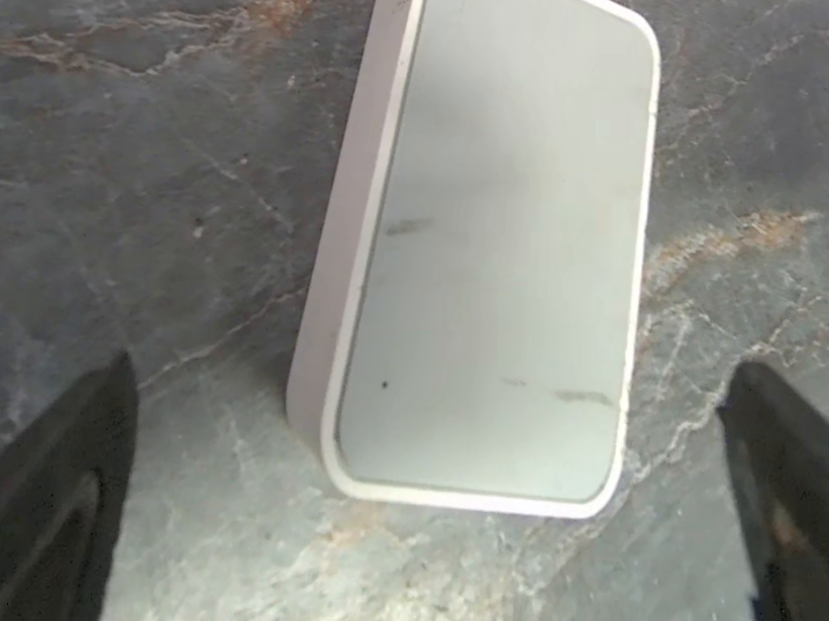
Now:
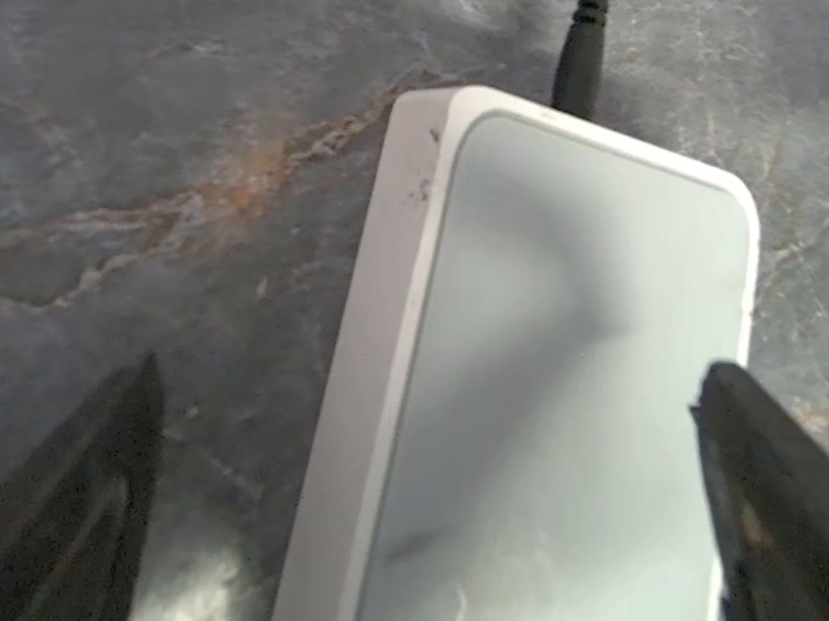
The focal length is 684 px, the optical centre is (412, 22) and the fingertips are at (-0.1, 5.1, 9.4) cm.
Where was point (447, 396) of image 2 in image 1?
[429, 135]
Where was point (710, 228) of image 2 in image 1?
[622, 51]
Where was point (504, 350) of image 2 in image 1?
[469, 113]
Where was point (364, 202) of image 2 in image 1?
[364, 29]
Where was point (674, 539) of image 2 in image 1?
[601, 266]
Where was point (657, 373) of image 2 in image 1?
[582, 143]
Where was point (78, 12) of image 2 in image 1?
out of view
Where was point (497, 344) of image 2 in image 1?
[464, 107]
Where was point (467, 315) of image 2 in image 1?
[441, 81]
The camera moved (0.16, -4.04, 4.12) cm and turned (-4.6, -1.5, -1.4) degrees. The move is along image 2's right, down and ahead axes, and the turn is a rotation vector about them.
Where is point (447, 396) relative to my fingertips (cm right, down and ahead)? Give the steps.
In image 1: (429, 135)
Lens distortion: small
With the camera's turn undone = (429, 135) rotated by (4.6, 1.5, 1.4) degrees = (445, 80)
Shift in y = 80 − 396 = -316 px
Pixels from centre = 80 − 22 = 58 px
Depth = (focal length × move down − pixels from centre × move ahead) ÷ shift = (684 × (-4.04) − 58 × 4.12) ÷ (-316) = (-2763.36 − 238.96) ÷ (-316) = -3002.32 ÷ (-316) = 9.5 cm
Right of the camera ≈ 0.5 cm
Down from the camera ≈ 4.9 cm
From the fingertips = (right, down, depth) − fingertips = (0.5, 4.9, 9.5) − (-0.1, 5.1, 9.4) = (0.6, -0.2, 0.1) cm
Would the fingertips close on that exact spot? yes
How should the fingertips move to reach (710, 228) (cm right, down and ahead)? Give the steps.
In image 1: (622, 51)
Lens distortion: small
With the camera's turn undone = (622, 51) rotated by (4.6, 1.5, 1.4) degrees = (642, 1)
Shift in y = 1 − 228 = -227 px
Pixels from centre = 1 − 22 = -21 px
Depth = (focal length × move down − pixels from centre × move ahead) ÷ shift = (684 × (-4.04) − (-21) × 4.12) ÷ (-227) = (-2763.36 − (-86.52)) ÷ (-227) = -2676.84 ÷ (-227) = 11.8 cm
Right of the camera ≈ 5.1 cm
Down from the camera ≈ 3.3 cm
From the fingertips = (right, down, depth) − fingertips = (5.1, 3.3, 11.8) − (-0.1, 5.1, 9.4) = (5.2, -1.8, 2.4) cm
Would the fingertips close on that exact spot? no
